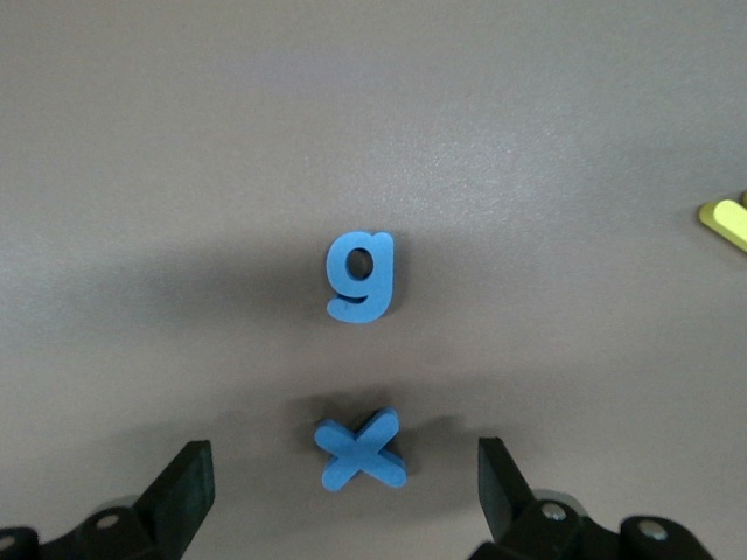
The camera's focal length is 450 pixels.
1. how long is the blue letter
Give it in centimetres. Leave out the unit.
3.2
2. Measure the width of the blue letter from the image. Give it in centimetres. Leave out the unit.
2.2
